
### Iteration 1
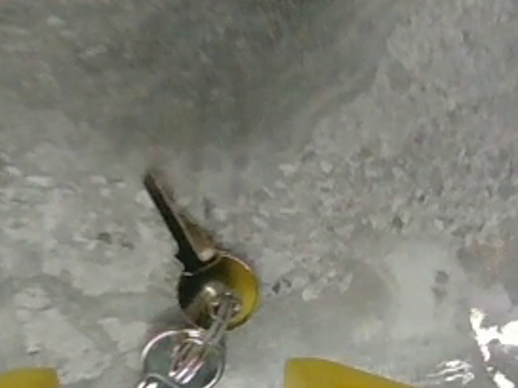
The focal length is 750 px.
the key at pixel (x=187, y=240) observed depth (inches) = 5.0
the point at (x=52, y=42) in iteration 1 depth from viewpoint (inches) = 4.7

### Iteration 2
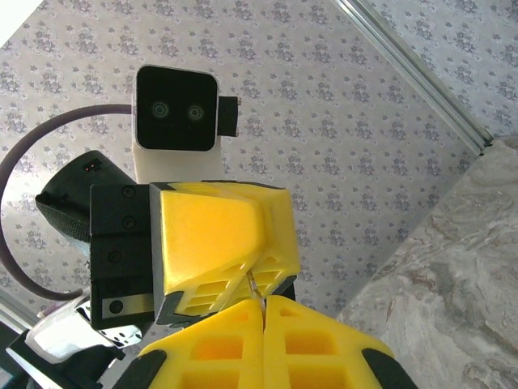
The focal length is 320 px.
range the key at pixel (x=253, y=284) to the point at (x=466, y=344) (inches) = 18.1
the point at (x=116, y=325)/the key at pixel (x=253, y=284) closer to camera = key at pixel (x=253, y=284)
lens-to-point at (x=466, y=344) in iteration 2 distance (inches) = 16.9
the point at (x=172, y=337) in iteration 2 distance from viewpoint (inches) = 2.8
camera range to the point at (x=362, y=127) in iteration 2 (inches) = 29.7
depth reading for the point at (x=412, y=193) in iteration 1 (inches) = 4.9
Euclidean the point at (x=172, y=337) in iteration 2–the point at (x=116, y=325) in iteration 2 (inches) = 3.8
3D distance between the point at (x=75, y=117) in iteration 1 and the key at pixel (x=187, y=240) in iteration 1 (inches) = 1.1
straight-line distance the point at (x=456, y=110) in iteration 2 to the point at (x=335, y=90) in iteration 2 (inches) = 11.7
